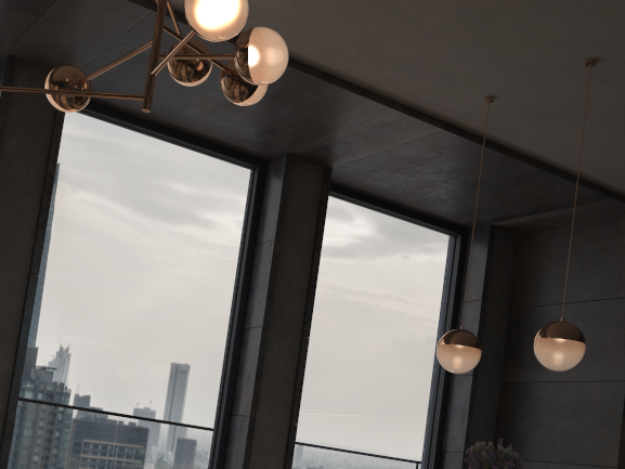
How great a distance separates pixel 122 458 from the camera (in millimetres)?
5971

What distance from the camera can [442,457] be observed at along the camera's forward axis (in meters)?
7.35

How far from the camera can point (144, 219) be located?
6307 millimetres

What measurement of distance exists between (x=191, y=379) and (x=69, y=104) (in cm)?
273

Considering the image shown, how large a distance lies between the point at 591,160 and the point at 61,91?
147 inches

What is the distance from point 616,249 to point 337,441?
7.97ft

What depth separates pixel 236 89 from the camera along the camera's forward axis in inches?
153

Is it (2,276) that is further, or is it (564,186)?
(564,186)

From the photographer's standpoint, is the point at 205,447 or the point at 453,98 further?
the point at 205,447

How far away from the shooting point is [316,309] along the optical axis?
22.8ft

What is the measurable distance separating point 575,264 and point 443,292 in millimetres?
1043

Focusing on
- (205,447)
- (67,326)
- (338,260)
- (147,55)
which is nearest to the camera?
(147,55)

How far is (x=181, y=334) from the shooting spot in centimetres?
633

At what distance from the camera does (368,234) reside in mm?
7320

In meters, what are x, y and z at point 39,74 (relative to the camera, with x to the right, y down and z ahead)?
(-1.60, -0.92, 5.78)

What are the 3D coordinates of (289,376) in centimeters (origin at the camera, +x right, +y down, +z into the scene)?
(-15, 96, 644)

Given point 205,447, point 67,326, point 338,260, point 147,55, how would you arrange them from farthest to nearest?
point 338,260, point 205,447, point 67,326, point 147,55

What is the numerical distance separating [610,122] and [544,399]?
2.38m

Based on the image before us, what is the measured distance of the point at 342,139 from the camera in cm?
626

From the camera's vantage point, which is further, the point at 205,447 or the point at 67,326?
the point at 205,447

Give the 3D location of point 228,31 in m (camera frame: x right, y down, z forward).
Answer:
(-0.25, -0.58, 2.92)

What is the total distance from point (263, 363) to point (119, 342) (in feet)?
3.16

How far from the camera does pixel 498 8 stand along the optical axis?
4.54 metres
